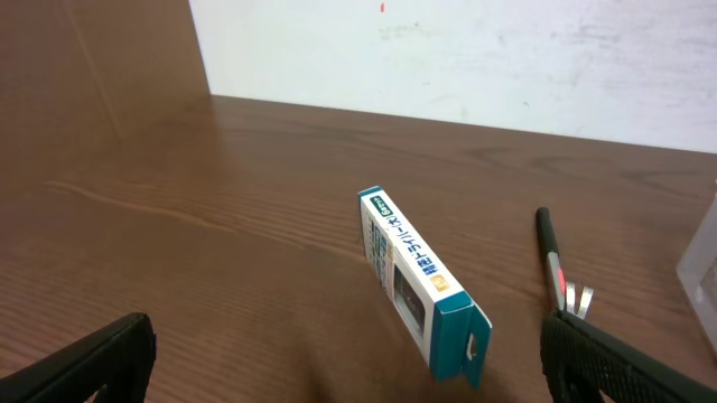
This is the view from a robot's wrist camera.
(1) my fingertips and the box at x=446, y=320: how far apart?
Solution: Approximately 5 inches.
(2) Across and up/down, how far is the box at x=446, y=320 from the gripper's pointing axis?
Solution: Right 2 inches; down 3 inches.
